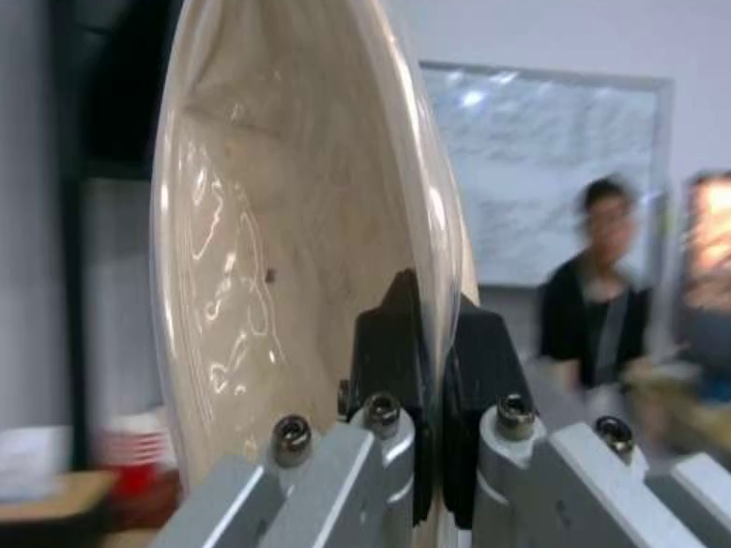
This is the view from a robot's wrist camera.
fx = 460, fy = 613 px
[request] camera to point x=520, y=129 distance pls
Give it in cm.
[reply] about 244.8cm
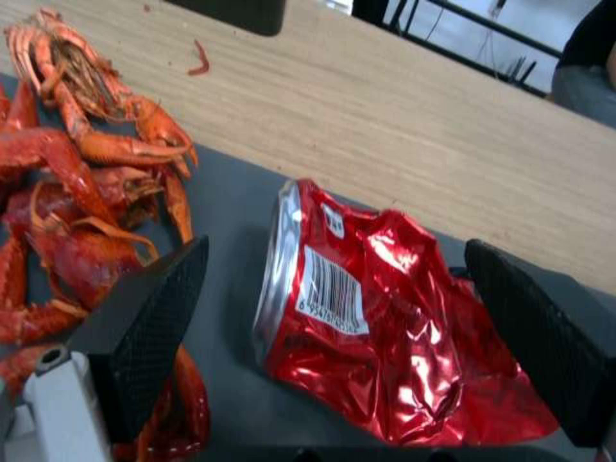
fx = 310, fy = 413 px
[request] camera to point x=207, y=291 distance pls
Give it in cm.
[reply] about 14.1cm
